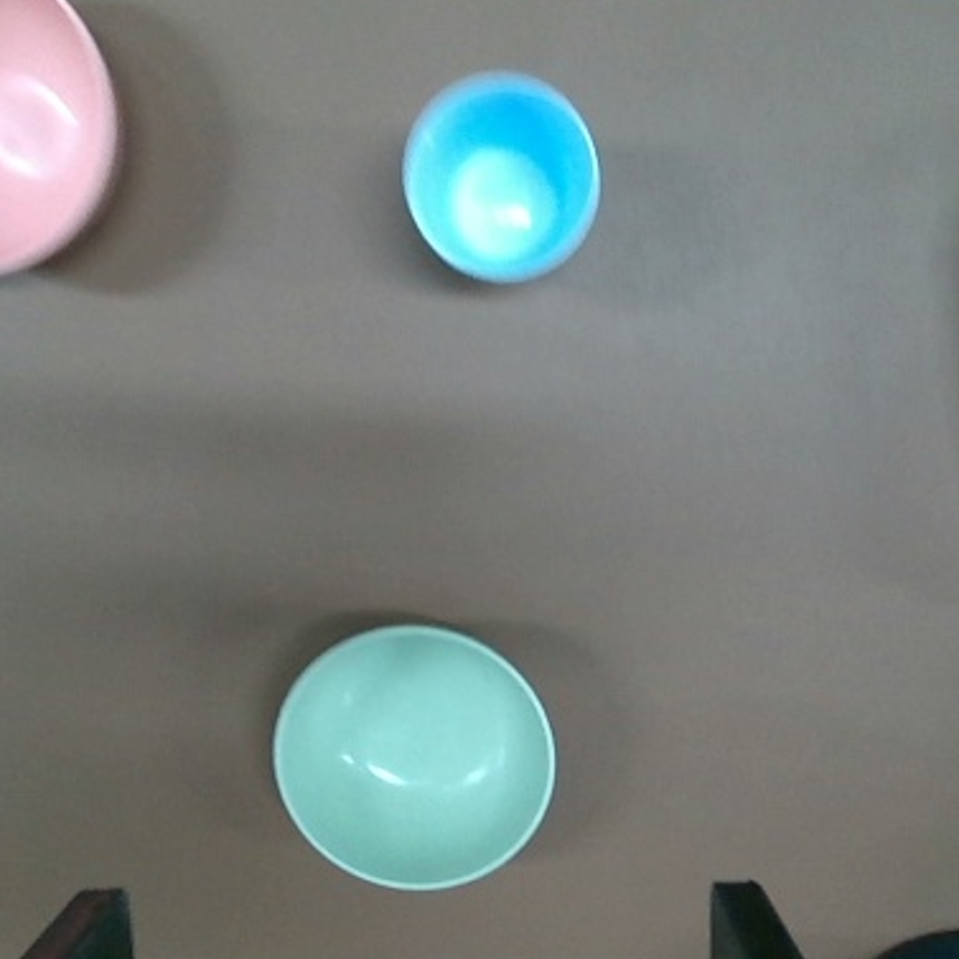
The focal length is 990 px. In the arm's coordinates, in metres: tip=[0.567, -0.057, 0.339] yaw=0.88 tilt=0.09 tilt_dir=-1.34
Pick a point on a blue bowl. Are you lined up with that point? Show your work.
Blue bowl: pixel (502, 179)
Spot straight below the gripper: (498, 529)
Error right in the picture: about 0.002 m
Error up in the picture: about 0.168 m
Picture right, in the arm's axes = (cos(yaw), sin(yaw)) = (cos(0.88), sin(0.88)) = (0.637, 0.771)
Picture up, in the arm's axes = (-sin(yaw), cos(yaw)) = (-0.771, 0.637)
Move = error right * picture right + error up * picture up = 0.002 * (0.637, 0.771) + 0.168 * (-0.771, 0.637) = (-0.128, 0.109) m
Target = tip + move = (0.567, -0.057) + (-0.128, 0.109) = (0.439, 0.052) m
Distance to move = sqrt((-0.128)^2 + 0.109^2) = 0.168 m
Lined up (within 0.02 m)? 0.168 >= 0.02, so no
